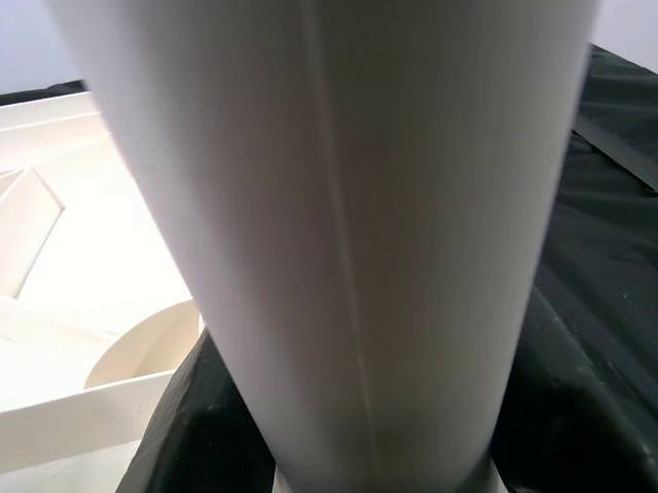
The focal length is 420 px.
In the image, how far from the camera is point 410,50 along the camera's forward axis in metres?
0.039

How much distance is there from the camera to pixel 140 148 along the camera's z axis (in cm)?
5.0

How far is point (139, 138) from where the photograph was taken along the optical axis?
4.9 centimetres

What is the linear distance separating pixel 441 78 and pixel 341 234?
2.0 centimetres

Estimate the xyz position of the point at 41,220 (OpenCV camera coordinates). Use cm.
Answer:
(-17.0, -1.3, 24.4)

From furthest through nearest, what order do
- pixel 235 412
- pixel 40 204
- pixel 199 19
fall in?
pixel 40 204
pixel 235 412
pixel 199 19

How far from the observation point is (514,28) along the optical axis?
4.0cm

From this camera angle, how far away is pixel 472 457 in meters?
0.060

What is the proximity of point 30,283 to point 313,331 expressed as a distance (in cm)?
21.0

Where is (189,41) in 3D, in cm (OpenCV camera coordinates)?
(-1.4, -1.9, 4.0)

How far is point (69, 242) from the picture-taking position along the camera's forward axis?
0.769 ft

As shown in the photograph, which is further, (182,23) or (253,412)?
(253,412)

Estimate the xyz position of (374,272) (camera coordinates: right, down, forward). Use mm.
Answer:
(6, 4, 51)

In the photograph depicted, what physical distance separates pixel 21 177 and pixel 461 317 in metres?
0.305

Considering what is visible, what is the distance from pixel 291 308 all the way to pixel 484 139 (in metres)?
0.031

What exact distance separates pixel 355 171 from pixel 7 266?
24.1 centimetres

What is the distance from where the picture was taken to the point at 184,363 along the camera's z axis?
0.066m

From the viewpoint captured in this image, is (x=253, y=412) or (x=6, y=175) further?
(x=6, y=175)

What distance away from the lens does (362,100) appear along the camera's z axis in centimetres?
4.2

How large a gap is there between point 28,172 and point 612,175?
0.374 meters

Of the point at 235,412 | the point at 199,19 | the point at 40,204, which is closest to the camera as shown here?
the point at 199,19

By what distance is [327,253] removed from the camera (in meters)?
0.050

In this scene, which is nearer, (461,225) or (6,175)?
(461,225)
